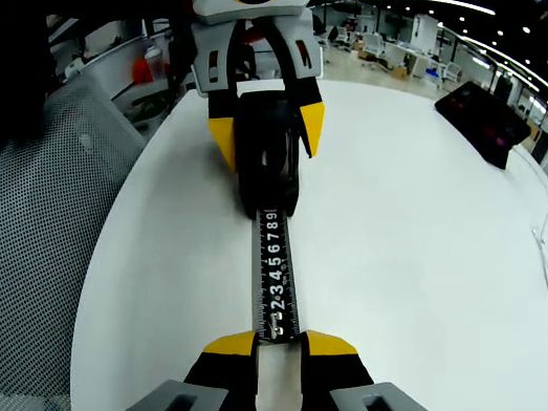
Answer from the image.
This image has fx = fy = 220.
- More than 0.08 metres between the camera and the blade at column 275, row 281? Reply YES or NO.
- YES
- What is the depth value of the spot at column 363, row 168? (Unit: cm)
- The spot at column 363, row 168 sits about 21.2 centimetres away.
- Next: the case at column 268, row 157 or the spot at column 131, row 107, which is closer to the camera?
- Pretty sure it's the case at column 268, row 157.
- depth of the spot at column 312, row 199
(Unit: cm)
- That's 18.7 centimetres.
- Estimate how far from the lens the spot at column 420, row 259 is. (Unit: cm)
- It's roughly 14.4 centimetres from the lens.
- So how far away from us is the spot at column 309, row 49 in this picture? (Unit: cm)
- The spot at column 309, row 49 sits about 14.1 centimetres away.
